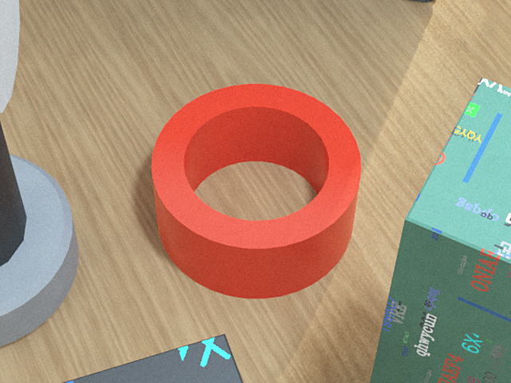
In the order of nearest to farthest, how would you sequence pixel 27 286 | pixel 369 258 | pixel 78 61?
1. pixel 27 286
2. pixel 369 258
3. pixel 78 61

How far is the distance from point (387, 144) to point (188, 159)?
0.126 metres

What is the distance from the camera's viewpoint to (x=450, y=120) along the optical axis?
0.641m

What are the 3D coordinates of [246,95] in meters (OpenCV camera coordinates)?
(-0.005, -0.053, 0.587)

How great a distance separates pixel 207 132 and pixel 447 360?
0.771ft

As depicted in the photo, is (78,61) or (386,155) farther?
(78,61)

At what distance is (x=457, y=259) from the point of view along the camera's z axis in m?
0.342

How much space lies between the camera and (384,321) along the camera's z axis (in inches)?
15.38

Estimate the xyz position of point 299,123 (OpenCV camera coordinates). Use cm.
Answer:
(2.4, -3.7, 58.0)

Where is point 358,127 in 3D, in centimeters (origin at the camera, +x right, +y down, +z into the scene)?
(6.1, -3.8, 63.7)

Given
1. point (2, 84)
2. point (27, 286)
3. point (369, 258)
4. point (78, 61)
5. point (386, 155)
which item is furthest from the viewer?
point (78, 61)

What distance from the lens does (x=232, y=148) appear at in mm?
607

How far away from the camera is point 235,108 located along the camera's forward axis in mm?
581

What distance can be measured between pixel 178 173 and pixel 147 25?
167 mm

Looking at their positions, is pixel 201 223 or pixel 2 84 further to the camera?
pixel 201 223

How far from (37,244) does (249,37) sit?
0.214 metres

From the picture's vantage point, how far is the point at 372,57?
671mm

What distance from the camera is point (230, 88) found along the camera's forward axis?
589 millimetres

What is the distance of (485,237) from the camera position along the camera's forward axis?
0.335 meters

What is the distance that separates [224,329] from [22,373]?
104 mm

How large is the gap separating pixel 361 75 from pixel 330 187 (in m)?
0.135

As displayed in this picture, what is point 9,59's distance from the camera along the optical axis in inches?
17.55

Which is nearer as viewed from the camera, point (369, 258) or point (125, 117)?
point (369, 258)
